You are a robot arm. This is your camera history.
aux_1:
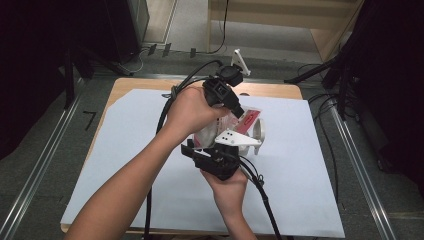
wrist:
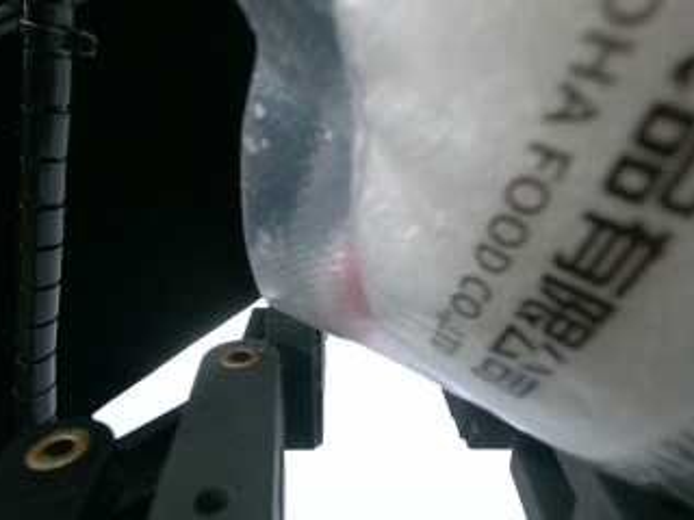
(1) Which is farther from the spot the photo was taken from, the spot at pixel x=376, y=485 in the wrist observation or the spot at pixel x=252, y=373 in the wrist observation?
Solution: spot at pixel x=376, y=485 in the wrist observation
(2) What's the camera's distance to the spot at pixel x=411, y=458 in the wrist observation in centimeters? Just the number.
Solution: 27.1
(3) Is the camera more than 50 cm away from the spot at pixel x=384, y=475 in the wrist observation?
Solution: no
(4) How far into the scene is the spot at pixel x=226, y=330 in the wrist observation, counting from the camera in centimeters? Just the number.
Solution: 43.6
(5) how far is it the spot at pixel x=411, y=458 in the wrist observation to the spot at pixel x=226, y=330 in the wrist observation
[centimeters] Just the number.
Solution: 22.7
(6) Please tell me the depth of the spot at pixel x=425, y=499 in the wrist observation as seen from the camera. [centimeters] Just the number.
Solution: 24.9
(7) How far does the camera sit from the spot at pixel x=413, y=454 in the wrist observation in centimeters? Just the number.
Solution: 27.3
